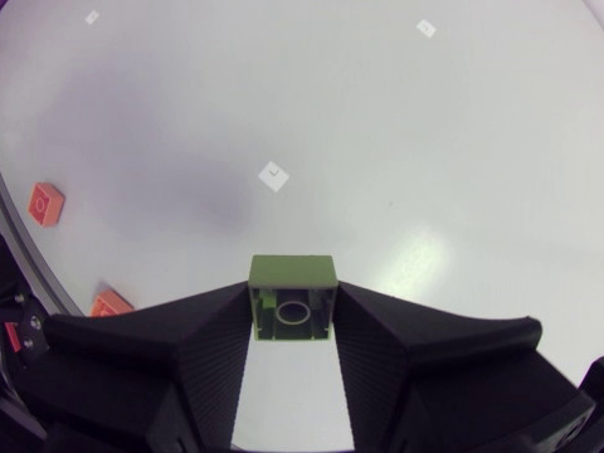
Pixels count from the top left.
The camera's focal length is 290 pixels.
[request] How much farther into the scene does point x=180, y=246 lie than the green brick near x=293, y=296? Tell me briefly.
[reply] Looks like 0.112 m.
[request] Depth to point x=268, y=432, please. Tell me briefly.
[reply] 0.226 m.
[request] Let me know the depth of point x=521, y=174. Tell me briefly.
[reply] Looks like 0.208 m.
